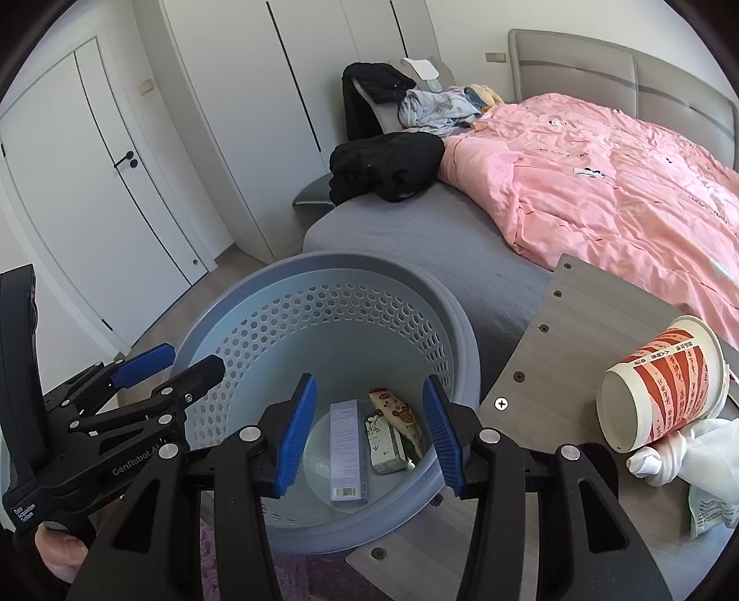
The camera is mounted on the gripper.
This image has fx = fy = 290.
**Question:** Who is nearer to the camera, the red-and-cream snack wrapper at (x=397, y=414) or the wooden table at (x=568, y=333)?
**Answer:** the wooden table

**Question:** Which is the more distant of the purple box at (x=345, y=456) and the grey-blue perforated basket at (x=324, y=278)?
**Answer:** the purple box

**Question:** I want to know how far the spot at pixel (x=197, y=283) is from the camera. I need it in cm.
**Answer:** about 167.7 cm

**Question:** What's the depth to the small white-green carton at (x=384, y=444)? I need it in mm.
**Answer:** about 354 mm

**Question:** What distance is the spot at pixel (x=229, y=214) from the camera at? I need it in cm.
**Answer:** about 144.7 cm

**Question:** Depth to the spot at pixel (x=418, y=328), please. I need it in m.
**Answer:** about 0.268 m

